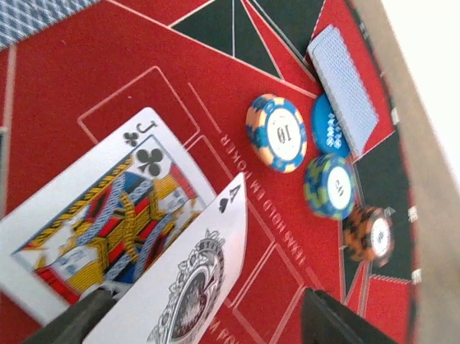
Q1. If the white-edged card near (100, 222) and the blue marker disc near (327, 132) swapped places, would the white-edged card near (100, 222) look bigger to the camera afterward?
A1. no

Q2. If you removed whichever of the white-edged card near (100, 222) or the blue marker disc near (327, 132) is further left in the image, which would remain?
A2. the blue marker disc

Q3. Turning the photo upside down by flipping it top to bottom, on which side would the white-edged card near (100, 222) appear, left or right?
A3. left

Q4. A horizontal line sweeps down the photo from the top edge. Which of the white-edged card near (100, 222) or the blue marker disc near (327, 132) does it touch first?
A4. the blue marker disc

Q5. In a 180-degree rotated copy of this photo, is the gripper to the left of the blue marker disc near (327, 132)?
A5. no

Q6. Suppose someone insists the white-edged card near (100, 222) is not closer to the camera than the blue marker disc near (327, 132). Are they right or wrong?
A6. wrong

